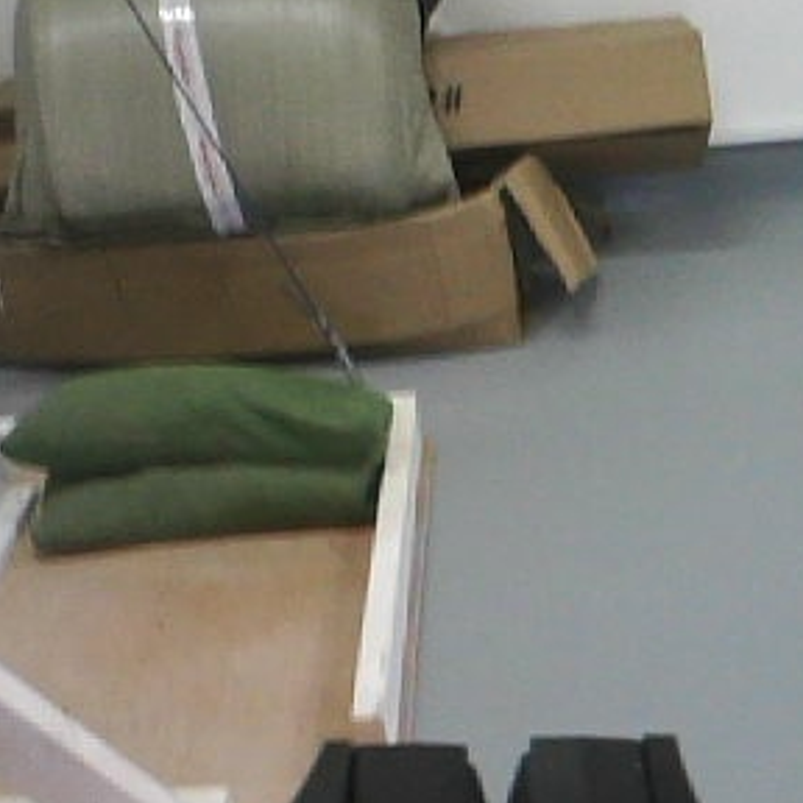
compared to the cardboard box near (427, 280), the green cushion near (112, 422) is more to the left in this shot.
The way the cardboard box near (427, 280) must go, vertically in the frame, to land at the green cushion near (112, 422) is down.
